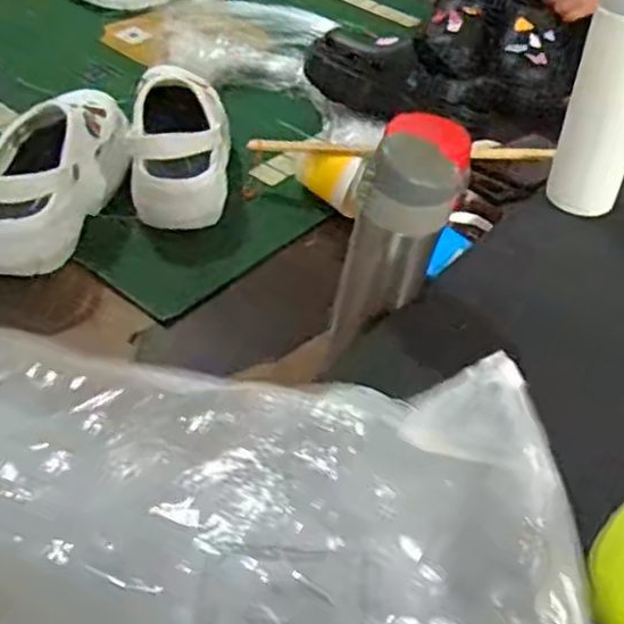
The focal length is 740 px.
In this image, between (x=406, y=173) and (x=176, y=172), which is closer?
(x=406, y=173)

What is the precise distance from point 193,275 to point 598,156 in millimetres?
388

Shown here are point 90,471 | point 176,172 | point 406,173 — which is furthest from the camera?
point 176,172

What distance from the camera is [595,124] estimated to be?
62.1 cm

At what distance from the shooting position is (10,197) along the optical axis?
0.663 metres

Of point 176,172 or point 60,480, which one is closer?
point 60,480

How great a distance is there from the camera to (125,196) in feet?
2.584

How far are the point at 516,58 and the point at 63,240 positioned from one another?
0.665 m

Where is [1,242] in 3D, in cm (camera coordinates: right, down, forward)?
(-26.8, -6.1, 65.9)

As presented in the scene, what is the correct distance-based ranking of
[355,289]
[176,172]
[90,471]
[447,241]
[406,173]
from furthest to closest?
[176,172]
[447,241]
[355,289]
[406,173]
[90,471]

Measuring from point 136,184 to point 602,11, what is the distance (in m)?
0.457

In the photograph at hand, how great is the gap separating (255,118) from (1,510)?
0.659 meters

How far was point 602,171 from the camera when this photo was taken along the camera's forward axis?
64.0 cm

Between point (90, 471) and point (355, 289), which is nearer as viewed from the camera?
point (90, 471)

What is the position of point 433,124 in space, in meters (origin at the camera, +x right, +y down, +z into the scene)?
(0.119, -0.183, 0.710)

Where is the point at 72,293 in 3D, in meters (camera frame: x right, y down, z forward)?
(-0.226, -0.018, 0.718)

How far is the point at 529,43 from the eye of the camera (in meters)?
0.989

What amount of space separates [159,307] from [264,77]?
17.06 inches

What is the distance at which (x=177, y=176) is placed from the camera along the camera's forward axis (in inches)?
28.81

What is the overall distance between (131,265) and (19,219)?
10.3 centimetres

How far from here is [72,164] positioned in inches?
27.34

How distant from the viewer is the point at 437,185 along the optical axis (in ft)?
1.651

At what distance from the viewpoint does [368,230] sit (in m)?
0.545
